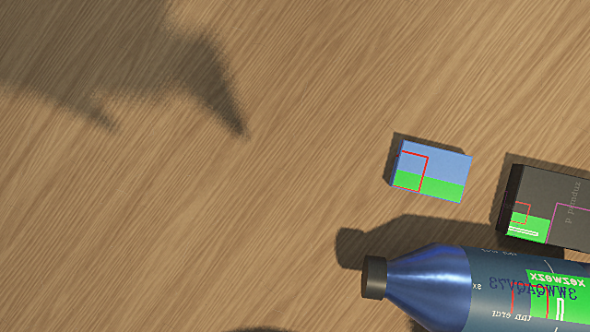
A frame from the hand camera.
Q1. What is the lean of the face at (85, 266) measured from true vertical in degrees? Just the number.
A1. 90

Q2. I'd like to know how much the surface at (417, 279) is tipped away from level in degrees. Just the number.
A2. 37

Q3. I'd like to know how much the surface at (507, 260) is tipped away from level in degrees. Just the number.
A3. 67

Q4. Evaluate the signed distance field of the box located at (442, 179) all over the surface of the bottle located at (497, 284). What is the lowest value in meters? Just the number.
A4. 0.030

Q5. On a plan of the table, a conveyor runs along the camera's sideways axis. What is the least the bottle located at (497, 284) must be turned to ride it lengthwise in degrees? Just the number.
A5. 7

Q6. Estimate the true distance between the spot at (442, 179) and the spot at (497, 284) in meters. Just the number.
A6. 0.080

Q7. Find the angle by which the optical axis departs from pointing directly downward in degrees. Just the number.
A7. 4

